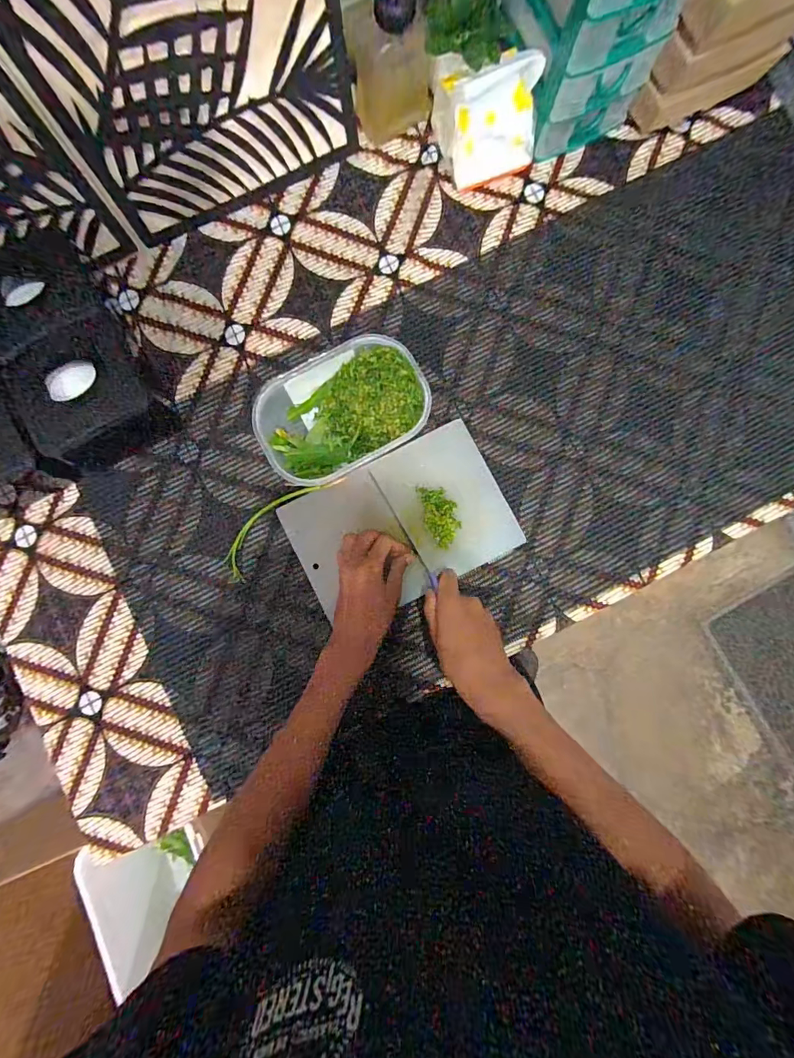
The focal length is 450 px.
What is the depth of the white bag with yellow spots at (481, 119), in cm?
53.8
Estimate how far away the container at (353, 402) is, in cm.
51.7
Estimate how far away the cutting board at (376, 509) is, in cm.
51.7
